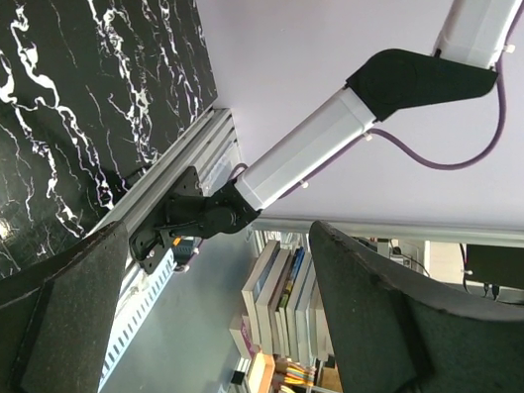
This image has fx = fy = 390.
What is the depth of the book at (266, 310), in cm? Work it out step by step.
Actual size ≈ 20.5 cm
Edge pixels: (260, 348), (276, 257)
Apparent size = √((276 − 260)² + (348 − 257)²) = 92 px
Depth = focal length × actual size / apparent size = 390 × 20.5 / 92 = 86.9 cm
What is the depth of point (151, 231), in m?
0.551
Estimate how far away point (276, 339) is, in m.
0.831
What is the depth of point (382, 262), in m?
0.098
